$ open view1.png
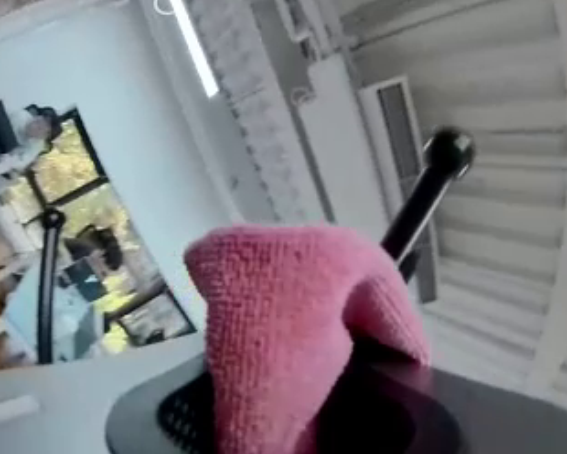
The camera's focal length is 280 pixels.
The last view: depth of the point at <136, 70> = 2.69 m.
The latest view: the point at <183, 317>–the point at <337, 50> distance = 3.88 m.
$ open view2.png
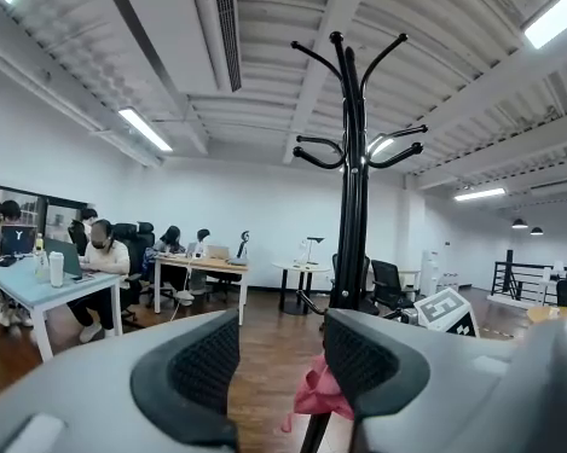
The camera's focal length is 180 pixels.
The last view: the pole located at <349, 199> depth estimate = 0.35 m.
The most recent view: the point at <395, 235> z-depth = 3.74 m.
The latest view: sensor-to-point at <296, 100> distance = 2.12 m.
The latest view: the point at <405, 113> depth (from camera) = 1.98 m.
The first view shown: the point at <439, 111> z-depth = 1.24 m.
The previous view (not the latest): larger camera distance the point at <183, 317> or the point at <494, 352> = The point at <183, 317>.
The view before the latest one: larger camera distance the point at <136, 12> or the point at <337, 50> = The point at <136, 12>.
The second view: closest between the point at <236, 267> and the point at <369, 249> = The point at <236, 267>.
